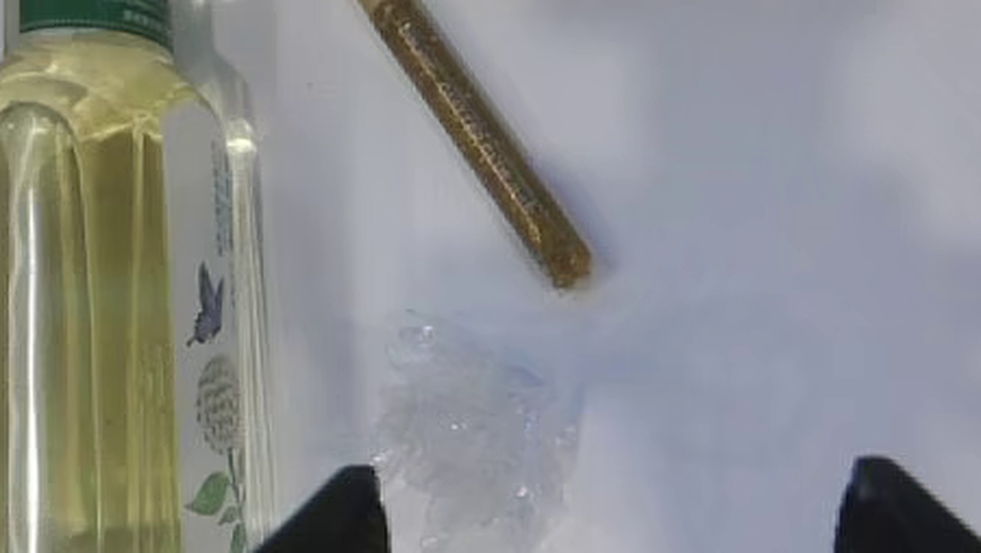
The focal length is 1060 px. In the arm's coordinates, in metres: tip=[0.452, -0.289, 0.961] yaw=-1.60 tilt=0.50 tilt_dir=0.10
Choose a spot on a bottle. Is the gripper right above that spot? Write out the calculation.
Bottle: pixel (79, 268)
Spot straight below the gripper: (641, 405)
Error right in the image ~ -0.130 m
Error up in the image ~ 0.035 m
Image right, in the arm's axes = (cos(yaw), sin(yaw)) = (cos(-1.60), sin(-1.60)) = (-0.029, -1.000)
Image up, in the arm's axes = (-sin(yaw), cos(yaw)) = (1.000, -0.029)
Move = error right * image right + error up * image up = -0.130 * (-0.029, -1.000) + 0.035 * (1.000, -0.029) = (0.039, 0.129) m
Target = tip + move = (0.452, -0.289) + (0.039, 0.129) = (0.491, -0.160) m
Length of the move = sqrt(0.039**2 + 0.129**2) = 0.135 m
Lined up (within 0.02 m)? 0.135 >= 0.02, so no
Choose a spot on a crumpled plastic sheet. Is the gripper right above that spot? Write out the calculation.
Crumpled plastic sheet: pixel (470, 443)
Spot straight below the gripper: (641, 405)
Error right in the image ~ -0.047 m
Error up in the image ~ -0.010 m
Image right, in the arm's axes = (cos(yaw), sin(yaw)) = (cos(-1.60), sin(-1.60)) = (-0.029, -1.000)
Image up, in the arm's axes = (-sin(yaw), cos(yaw)) = (1.000, -0.029)
Move = error right * image right + error up * image up = -0.047 * (-0.029, -1.000) + (-0.010) * (1.000, -0.029) = (-0.009, 0.047) m
Target = tip + move = (0.452, -0.289) + (-0.009, 0.047) = (0.443, -0.242) m
Length of the move = sqrt((-0.009)**2 + 0.047**2) = 0.048 m
Lined up (within 0.02 m)? 0.048 >= 0.02, so no
